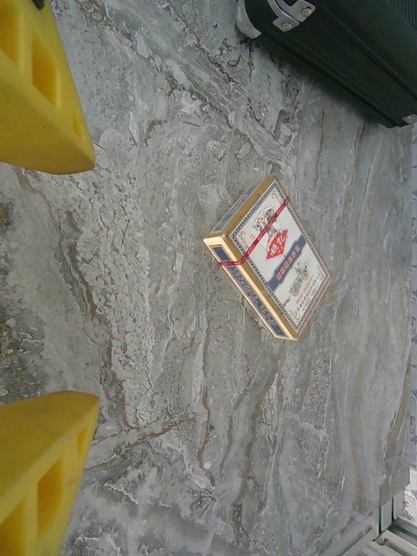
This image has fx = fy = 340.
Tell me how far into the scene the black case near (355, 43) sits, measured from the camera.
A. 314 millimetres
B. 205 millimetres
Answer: B
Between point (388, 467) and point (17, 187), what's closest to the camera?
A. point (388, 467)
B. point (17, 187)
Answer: B
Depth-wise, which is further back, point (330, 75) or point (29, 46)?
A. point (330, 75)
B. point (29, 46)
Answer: A
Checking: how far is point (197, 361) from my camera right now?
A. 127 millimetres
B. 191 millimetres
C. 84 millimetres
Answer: B
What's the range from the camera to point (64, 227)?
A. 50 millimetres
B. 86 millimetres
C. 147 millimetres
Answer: C
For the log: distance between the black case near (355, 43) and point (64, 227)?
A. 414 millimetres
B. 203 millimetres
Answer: B
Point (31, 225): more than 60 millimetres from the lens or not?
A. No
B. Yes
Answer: B
